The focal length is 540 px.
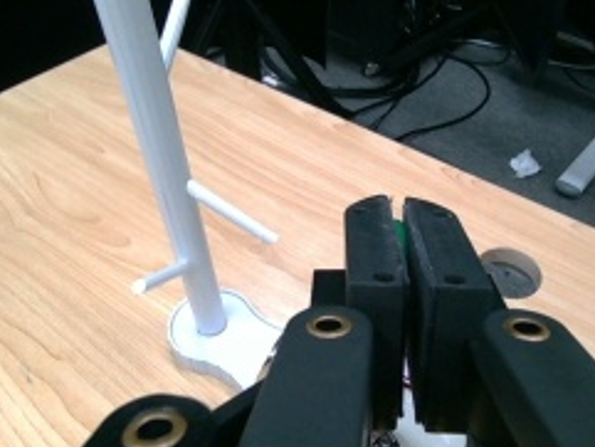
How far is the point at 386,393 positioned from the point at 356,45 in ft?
5.598

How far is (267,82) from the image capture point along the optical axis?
1.685m

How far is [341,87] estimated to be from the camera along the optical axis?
169.7 centimetres

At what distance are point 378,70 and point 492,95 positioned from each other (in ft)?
1.211

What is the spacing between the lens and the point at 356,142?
20.16 inches

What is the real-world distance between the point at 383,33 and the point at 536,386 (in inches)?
65.15

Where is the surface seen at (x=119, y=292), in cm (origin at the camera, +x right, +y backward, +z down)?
(-12.9, -40.9, 5.1)

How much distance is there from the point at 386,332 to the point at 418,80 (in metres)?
1.764

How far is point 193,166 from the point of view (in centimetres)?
50.5

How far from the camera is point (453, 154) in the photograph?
1.476m

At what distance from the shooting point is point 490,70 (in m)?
1.750

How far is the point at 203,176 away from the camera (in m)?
0.495

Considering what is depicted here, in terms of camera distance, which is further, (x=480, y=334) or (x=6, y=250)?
(x=6, y=250)

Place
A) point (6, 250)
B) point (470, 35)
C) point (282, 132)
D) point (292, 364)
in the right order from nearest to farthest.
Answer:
point (292, 364), point (6, 250), point (282, 132), point (470, 35)

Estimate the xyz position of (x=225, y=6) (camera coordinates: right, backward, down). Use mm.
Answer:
(-192, -1497, -596)

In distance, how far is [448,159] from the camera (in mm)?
1459

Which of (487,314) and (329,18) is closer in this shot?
(487,314)

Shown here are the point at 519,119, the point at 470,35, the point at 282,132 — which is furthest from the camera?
the point at 470,35

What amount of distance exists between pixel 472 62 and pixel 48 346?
172.5 centimetres

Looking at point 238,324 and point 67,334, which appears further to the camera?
point 67,334

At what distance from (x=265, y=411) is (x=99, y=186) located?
472 millimetres

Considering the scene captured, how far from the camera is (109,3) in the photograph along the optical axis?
205 millimetres

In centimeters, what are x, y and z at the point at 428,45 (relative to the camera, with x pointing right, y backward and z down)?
(42.6, -170.5, -57.7)
